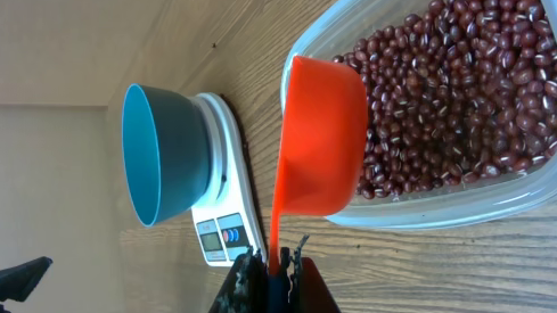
What is the depth value of the spot at x=532, y=199 in centimeters? No need to be exact. Digits only.
13
dist the spot at x=78, y=247 to the spot at x=265, y=229 in centimeters? No need to be exact. Digits only.
88
In this picture, how far from the camera is the spot at x=17, y=99 in centimeters? No need to be exact. Digits only.
94
